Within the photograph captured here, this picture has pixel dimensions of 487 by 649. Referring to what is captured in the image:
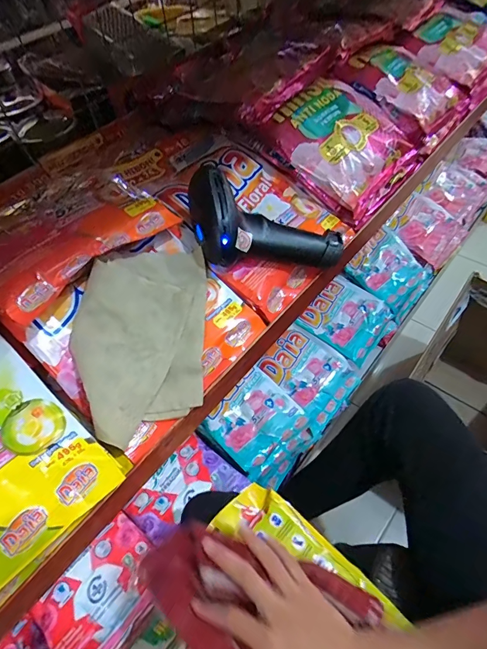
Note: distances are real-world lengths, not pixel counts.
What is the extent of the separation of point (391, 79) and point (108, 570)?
0.776 metres

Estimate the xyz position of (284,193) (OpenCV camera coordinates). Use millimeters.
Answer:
(50, -160, 473)

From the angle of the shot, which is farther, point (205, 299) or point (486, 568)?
point (486, 568)

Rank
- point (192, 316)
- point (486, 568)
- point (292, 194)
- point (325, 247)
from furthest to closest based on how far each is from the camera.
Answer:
point (486, 568), point (292, 194), point (325, 247), point (192, 316)

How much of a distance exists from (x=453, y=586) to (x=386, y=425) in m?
0.226

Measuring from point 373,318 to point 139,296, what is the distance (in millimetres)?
578

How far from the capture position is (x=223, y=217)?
36.7cm

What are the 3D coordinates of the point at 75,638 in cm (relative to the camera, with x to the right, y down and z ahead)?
(-20.8, 39.0, 48.1)

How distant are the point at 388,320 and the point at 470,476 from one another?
1.089 ft

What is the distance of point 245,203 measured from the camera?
45.6cm

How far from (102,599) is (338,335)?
0.581 metres

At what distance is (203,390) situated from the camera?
35.1cm

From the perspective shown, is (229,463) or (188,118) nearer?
(188,118)

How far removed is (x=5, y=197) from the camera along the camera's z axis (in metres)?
0.485

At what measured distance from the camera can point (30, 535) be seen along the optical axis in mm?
260

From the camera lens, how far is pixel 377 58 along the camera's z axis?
0.566 metres

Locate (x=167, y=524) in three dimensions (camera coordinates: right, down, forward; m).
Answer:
(-0.110, 0.290, 0.564)

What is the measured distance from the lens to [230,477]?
1.995 feet

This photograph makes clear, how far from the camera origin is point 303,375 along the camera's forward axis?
75.3 centimetres

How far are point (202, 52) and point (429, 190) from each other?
64.9 cm

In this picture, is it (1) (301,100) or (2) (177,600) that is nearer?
(2) (177,600)

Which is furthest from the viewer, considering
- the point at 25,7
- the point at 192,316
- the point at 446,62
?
the point at 25,7

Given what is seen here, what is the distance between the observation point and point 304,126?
0.473 m
